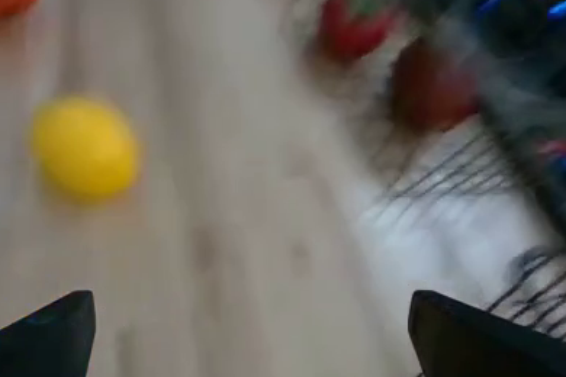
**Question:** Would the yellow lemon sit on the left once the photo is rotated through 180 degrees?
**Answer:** No

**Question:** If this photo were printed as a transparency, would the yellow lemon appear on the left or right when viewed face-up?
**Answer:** Left

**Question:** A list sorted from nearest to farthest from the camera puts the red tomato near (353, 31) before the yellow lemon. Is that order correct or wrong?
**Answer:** Wrong

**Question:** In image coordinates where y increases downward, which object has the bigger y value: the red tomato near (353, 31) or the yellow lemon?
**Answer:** The yellow lemon

